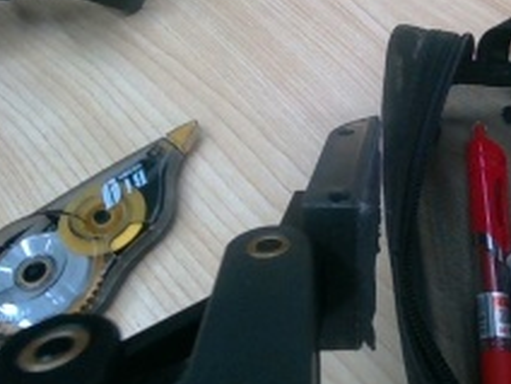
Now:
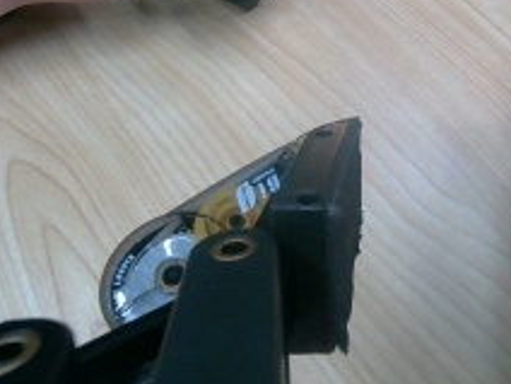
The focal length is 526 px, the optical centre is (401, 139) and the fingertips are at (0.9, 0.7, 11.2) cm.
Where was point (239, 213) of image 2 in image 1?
[104, 208]
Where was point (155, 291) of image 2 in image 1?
[15, 288]
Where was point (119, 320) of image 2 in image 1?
out of view
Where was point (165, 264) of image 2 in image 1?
[25, 262]
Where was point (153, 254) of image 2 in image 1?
[14, 254]
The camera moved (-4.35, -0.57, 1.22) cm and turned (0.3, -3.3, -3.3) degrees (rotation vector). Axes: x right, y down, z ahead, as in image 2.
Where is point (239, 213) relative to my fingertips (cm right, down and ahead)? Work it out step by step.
Match in image 1: (104, 208)
Lens distortion: small
Corrected for the turn = (104, 208) rotated by (-0.3, 3.3, 3.3) degrees = (139, 193)
Parallax in x = 139 - 239 = -100 px
Pixels from centre = 139 - 401 = -262 px
Depth = (focal length * move right - pixels from centre * move ahead) / parallax = (526 * (-4.35) - (-262) * 1.22) / (-100) = (-2288.1 - (-319.64)) / (-100) = -1968.46 / (-100) = 19.7 cm
Right of the camera = (x - centre x) * depth / focal length = (239 - 401) * 19.7 / 526 = -6.1 cm
Down from the camera = (y - centre y) * depth / focal length = (213 - 139) * 19.7 / 526 = 2.8 cm
Offset = (right, down, depth) - fingertips = (-6.1, 2.8, 19.7) - (0.9, 0.7, 11.2) = (-7.0, 2.1, 8.5) cm
Between the fingers? no
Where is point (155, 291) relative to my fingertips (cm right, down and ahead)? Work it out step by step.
Match in image 1: (15, 288)
Lens distortion: small
Corrected for the turn = (15, 288) rotated by (-0.3, 3.3, 3.3) degrees = (52, 264)
Parallax in x = 52 - 155 = -103 px
Pixels from centre = 52 - 401 = -349 px
Depth = (focal length * move right - pixels from centre * move ahead) / parallax = (526 * (-4.35) - (-349) * 1.22) / (-103) = (-2288.1 - (-425.78)) / (-103) = -1862.32 / (-103) = 18.1 cm
Right of the camera = (x - centre x) * depth / focal length = (155 - 401) * 18.1 / 526 = -8.5 cm
Down from the camera = (y - centre y) * depth / focal length = (291 - 139) * 18.1 / 526 = 5.2 cm
Offset = (right, down, depth) - fingertips = (-8.5, 5.2, 18.1) - (0.9, 0.7, 11.2) = (-9.4, 4.5, 6.9) cm
Between the fingers? no
